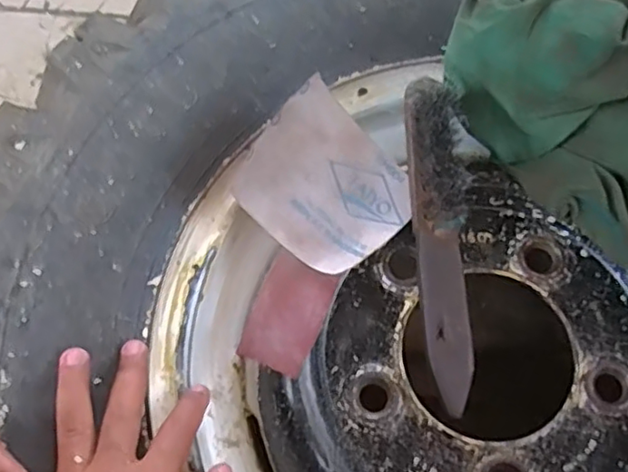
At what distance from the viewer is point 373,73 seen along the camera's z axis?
486mm

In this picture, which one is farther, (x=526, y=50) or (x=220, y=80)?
(x=220, y=80)

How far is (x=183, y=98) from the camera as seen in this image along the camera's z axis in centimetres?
44.8

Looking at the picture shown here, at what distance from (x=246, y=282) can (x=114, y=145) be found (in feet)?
0.45

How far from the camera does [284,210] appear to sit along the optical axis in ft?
1.45

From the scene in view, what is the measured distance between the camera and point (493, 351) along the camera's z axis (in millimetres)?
596

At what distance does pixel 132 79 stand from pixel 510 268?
0.991 feet

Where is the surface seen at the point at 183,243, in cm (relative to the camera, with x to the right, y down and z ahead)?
(-9.1, 0.5, 43.8)

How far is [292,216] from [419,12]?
18.2 centimetres

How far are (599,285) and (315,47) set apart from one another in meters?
0.27

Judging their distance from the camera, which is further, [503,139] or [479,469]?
[503,139]

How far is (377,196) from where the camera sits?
1.490 ft

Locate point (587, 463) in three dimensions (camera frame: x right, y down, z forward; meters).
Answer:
(0.174, 0.145, 0.400)

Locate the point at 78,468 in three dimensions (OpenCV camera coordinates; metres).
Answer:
(-0.127, 0.126, 0.340)

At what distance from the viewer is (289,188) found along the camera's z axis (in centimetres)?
44.1

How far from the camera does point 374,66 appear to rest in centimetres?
48.4

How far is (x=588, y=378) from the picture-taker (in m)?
0.42

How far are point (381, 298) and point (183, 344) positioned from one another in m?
0.14

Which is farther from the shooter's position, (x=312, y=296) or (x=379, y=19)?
(x=379, y=19)

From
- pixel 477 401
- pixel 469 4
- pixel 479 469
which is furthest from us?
pixel 477 401

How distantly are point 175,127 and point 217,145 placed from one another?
3.2cm

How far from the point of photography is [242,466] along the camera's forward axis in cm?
42.2

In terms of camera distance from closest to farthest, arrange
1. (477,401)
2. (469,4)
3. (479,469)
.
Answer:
1. (479,469)
2. (469,4)
3. (477,401)
